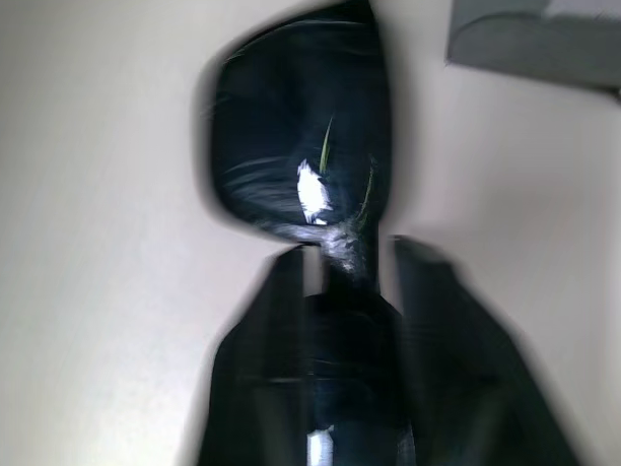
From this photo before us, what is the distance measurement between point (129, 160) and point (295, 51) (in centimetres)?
5.3

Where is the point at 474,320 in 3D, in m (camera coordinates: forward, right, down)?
(0.071, 0.029, 0.015)

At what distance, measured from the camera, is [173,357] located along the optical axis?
107 mm

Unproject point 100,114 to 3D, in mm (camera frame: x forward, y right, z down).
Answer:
(110, -58, -33)

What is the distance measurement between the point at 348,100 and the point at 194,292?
65 millimetres

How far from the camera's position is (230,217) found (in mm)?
102

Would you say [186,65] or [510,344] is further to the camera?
[186,65]

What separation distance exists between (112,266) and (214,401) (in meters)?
0.061

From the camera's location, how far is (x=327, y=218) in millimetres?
100

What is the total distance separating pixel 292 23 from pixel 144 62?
0.143 ft

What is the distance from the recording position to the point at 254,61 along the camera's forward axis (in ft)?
0.334

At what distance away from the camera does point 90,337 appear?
105mm

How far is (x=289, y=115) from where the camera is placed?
0.101m

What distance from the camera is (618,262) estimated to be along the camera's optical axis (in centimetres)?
12.3

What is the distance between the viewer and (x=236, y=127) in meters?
0.101

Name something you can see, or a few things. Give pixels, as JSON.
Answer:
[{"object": "glasses", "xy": [298, 142]}]

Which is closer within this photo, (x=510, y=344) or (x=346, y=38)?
(x=510, y=344)
